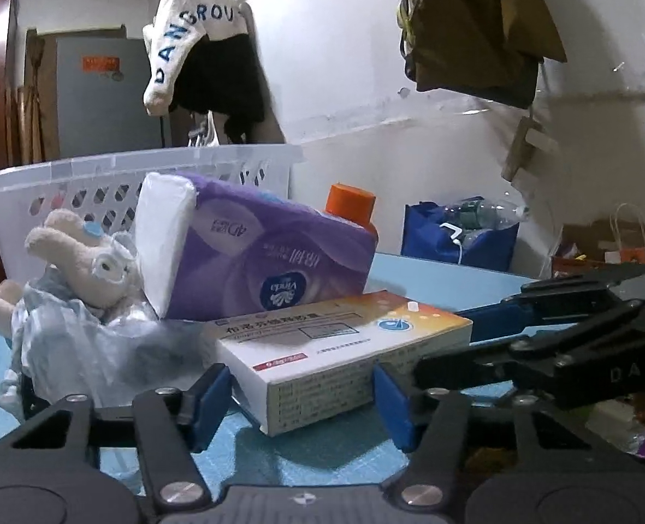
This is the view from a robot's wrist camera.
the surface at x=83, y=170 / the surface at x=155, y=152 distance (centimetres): 5.4
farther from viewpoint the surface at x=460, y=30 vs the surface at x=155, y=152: surface at x=460, y=30
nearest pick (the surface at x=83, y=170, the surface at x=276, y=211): surface at x=276, y=211
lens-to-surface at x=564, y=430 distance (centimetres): 7.4
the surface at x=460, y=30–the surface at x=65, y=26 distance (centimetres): 298.4
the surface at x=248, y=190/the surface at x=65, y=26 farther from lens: surface at x=65, y=26
